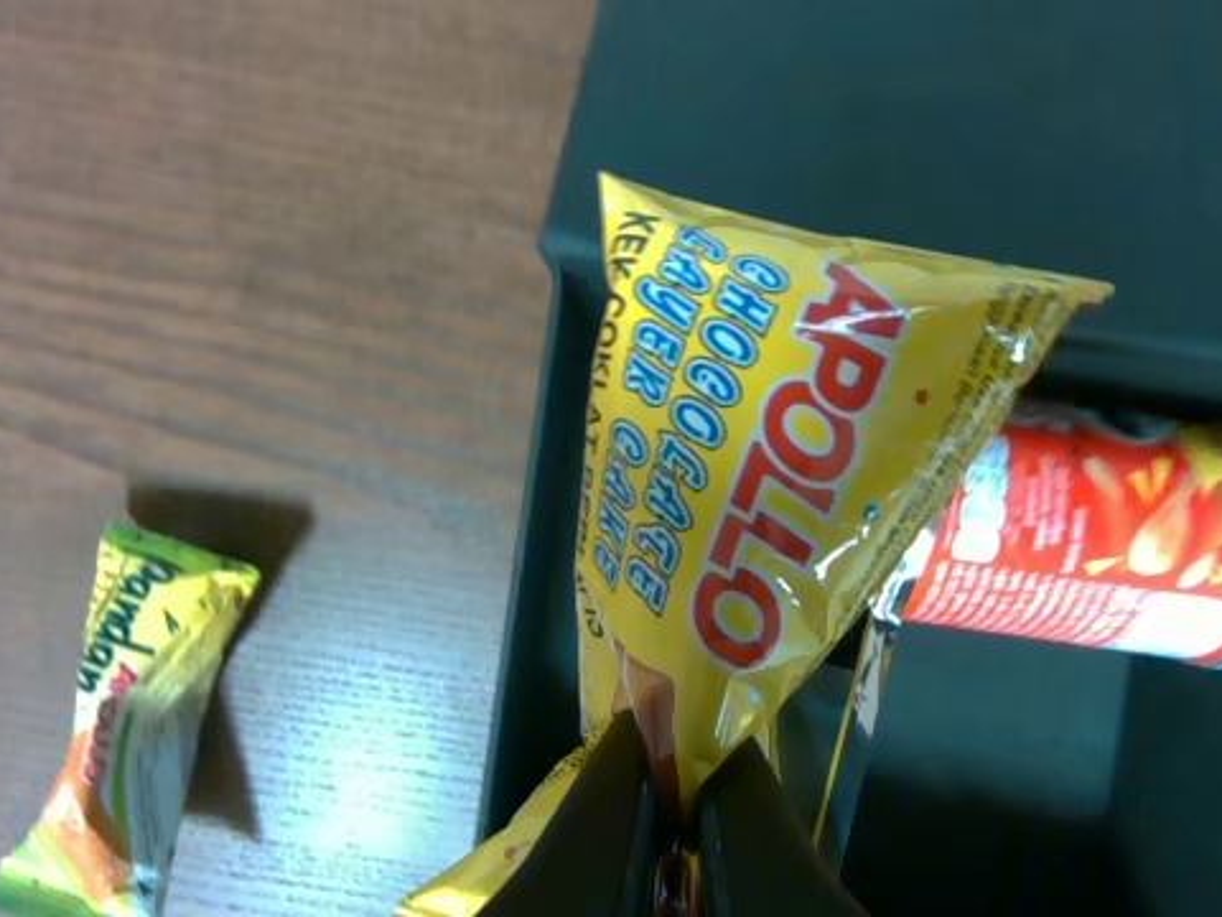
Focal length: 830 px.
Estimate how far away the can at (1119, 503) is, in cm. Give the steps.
Real size ≈ 6.0 cm
Edge pixels: (1099, 645), (1133, 415)
Apparent size = sqrt((1133 - 1099)^2 + (645 - 415)^2) = 232 px
Distance from the camera = focal length * real size / apparent size = 830 * 6.0 / 232 = 21.5 cm
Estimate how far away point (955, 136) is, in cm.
20.8
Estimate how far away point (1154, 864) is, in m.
0.242
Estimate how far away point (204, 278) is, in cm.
26.3
